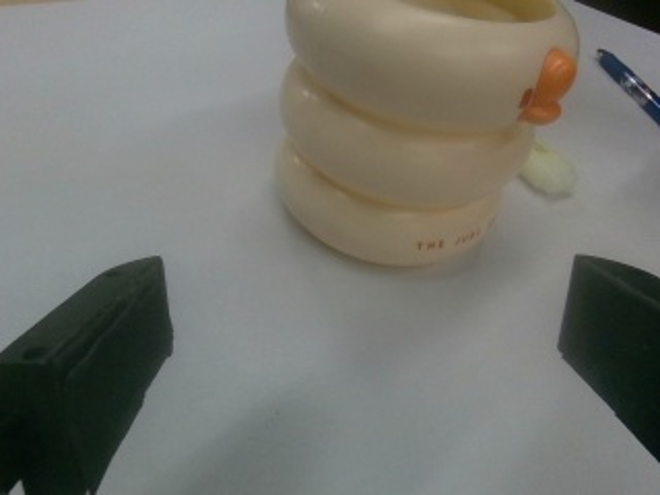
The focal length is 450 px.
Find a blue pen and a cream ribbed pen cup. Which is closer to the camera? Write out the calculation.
Blue pen: at (654, 106), depth ~ 33.4 cm
Cream ribbed pen cup: at (425, 81), depth ~ 12.9 cm
Comparison: 12.9 < 33.4
Answer: cream ribbed pen cup
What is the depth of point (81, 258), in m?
0.17
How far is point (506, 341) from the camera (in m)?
0.18
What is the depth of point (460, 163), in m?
0.15
